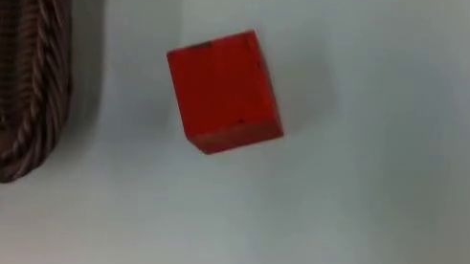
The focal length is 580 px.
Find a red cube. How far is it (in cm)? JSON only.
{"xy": [224, 92], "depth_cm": 29.7}
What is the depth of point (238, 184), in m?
0.341
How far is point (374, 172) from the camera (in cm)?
33.6
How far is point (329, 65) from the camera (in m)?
0.345
